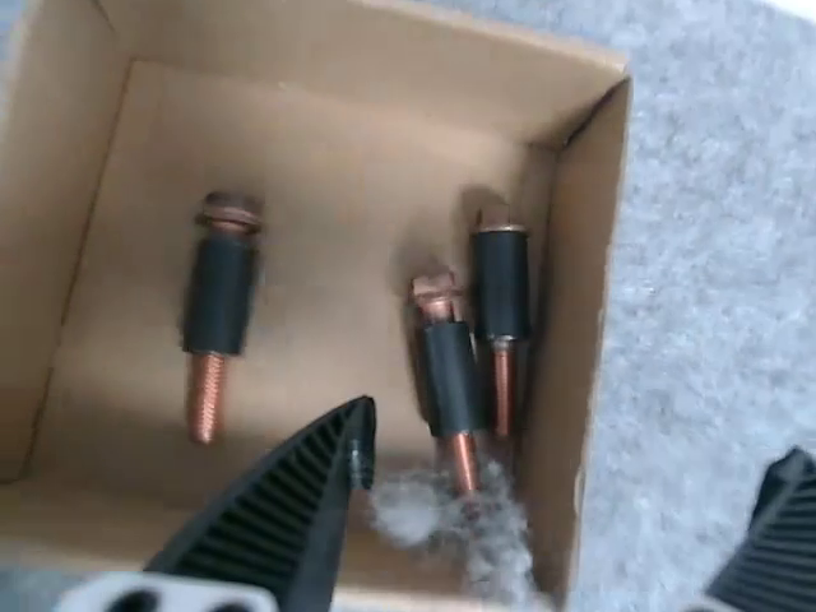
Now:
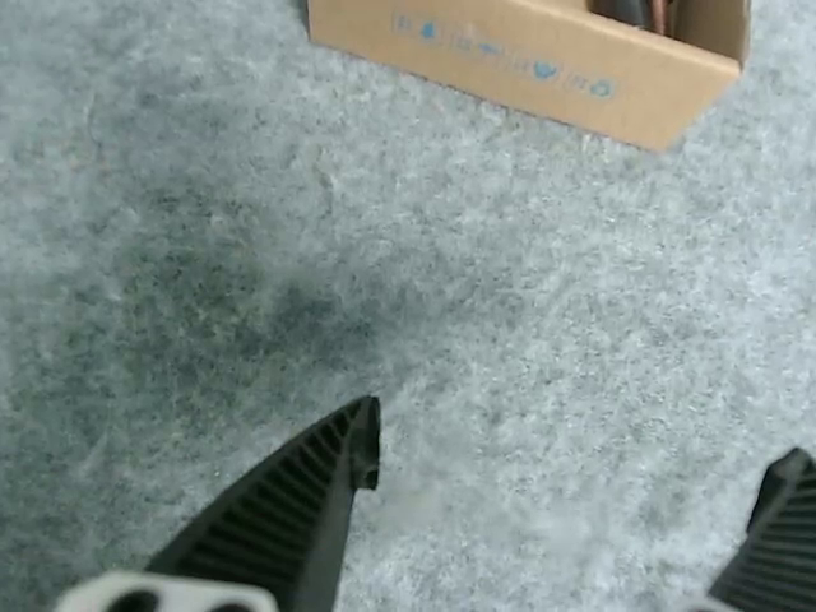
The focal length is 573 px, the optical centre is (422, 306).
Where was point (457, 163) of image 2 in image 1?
out of view
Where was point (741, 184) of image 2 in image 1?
[613, 587]
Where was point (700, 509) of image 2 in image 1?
out of view
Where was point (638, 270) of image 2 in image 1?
out of view
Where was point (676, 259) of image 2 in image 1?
out of view
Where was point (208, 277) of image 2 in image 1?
out of view
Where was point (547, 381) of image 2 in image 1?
out of view
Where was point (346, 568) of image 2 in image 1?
out of view
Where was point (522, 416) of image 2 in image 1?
out of view
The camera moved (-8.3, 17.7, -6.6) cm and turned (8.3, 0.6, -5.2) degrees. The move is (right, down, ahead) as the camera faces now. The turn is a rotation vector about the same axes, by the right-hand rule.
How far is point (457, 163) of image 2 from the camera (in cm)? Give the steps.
In image 1: out of view, so can't triangulate
Estimated depth ≈ 22.4 cm
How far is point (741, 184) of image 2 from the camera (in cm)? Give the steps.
In image 1: (613, 587)
Lens distortion: small
Corrected for the turn = (613, 587) rotated by (-8.3, -0.6, 5.2) degrees = (591, 715)
Parallax in y = 715 - 184 = 531 px
Pixels from centre = 715 - 306 = 409 px
Depth = (focal length * move down - pixels from centre * move ahead) / parallax = (573 * 17.7 - 409 * (-6.6)) / 531 = (10142.1 - (-2699.4)) / 531 = 12841.5 / 531 = 24.2 cm
